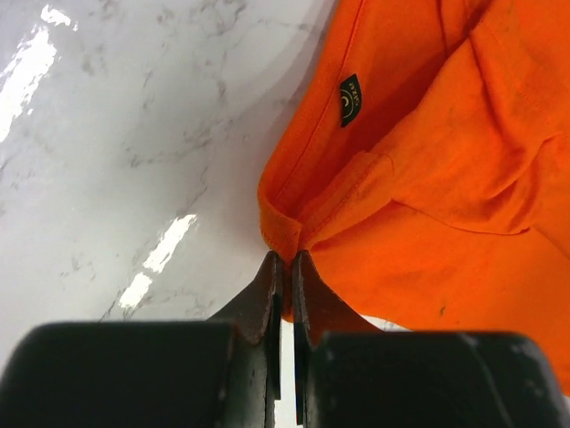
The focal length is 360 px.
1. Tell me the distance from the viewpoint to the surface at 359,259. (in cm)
21.1 cm
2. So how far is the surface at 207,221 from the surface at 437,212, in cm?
14.1 cm
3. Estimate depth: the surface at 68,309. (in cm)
16.5 cm
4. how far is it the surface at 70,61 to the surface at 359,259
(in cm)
16.8 cm
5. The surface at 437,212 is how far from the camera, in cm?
22.2 cm
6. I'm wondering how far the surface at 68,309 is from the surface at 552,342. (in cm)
42.0 cm
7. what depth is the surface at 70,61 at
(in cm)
13.2 cm
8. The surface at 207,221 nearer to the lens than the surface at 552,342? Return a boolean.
True
